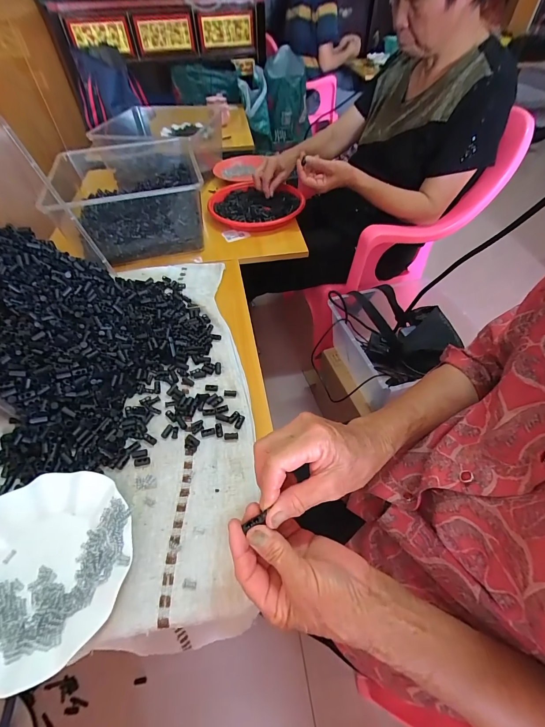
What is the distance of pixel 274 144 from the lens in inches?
66.98

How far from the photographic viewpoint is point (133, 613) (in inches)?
12.29

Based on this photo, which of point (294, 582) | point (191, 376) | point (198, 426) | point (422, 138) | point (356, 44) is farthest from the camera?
point (356, 44)

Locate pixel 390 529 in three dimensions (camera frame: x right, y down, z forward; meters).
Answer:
(0.122, 0.173, 0.333)

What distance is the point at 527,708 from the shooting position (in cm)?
22.4

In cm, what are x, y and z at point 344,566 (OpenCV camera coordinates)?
(6.1, 17.2, 27.0)

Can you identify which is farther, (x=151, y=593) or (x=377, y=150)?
(x=377, y=150)

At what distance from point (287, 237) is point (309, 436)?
0.620m

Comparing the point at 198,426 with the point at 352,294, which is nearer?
the point at 198,426

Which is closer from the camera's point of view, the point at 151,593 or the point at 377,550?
the point at 151,593

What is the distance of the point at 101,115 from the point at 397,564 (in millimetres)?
1322

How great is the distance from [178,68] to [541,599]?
8.258ft

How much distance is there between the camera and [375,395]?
0.746 metres

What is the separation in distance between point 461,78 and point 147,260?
0.760 metres

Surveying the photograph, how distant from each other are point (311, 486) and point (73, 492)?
28.9 cm

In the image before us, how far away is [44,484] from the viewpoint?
1.226ft

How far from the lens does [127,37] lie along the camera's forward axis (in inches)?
61.36

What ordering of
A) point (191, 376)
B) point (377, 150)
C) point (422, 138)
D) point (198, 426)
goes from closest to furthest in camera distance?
point (198, 426)
point (191, 376)
point (422, 138)
point (377, 150)

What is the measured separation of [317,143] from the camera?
2.928 feet

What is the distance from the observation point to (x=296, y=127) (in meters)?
1.689

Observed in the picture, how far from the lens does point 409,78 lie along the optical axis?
770 mm

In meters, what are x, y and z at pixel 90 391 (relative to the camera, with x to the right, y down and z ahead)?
(-0.252, 0.038, 0.443)

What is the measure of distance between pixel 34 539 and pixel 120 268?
0.517 metres
